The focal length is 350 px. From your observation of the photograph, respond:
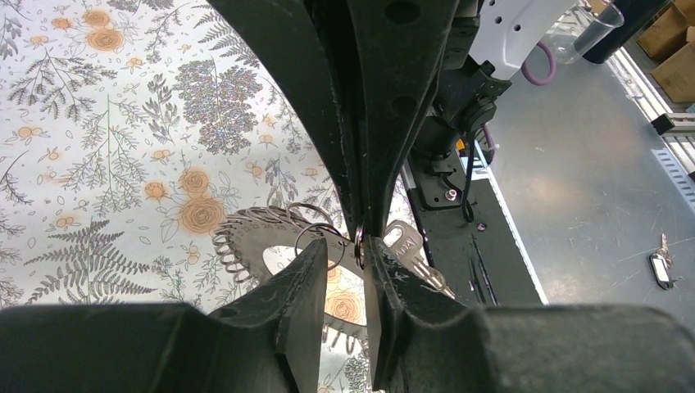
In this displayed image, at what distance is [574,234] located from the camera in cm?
46.2

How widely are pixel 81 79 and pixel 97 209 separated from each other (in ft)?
0.580

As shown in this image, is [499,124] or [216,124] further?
[499,124]

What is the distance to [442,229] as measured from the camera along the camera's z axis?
1.374ft

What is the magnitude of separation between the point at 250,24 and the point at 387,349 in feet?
0.252

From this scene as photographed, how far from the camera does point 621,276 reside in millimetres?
446

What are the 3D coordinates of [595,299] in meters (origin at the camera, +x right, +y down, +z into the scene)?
(0.297, 0.120, 0.421)

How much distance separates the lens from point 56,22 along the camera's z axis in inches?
17.20

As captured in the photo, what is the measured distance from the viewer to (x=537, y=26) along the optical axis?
30.5 centimetres

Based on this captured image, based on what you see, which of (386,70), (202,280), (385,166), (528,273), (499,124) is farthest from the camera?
(499,124)

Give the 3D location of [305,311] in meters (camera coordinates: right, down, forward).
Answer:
(-0.012, 0.029, 0.093)

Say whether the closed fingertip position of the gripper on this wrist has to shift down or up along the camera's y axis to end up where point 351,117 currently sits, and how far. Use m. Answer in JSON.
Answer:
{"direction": "up", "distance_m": 0.044}

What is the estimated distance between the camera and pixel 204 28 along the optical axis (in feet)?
1.607

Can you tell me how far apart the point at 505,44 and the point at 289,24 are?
0.302 m

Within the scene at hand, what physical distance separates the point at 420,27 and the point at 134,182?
0.376 metres

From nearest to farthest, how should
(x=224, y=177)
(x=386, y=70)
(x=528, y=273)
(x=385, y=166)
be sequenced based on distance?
(x=386, y=70) → (x=385, y=166) → (x=224, y=177) → (x=528, y=273)

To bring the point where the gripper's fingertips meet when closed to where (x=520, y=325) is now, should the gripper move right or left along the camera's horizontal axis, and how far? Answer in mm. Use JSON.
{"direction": "right", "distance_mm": 18}

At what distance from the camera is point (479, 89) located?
337 mm

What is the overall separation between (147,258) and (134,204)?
0.199 feet

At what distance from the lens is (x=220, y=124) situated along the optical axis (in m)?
0.421

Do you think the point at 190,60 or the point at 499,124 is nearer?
the point at 190,60

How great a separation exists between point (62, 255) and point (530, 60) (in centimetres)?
72.6

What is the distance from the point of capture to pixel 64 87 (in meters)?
0.397

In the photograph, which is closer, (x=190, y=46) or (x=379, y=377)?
(x=379, y=377)

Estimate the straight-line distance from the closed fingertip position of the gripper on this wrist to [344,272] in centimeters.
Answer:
22.7

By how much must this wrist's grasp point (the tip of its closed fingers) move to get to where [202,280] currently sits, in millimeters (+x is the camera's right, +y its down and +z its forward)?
(-137, 58, 184)

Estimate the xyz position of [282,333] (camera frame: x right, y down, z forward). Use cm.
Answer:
(-1.2, 2.4, 6.3)
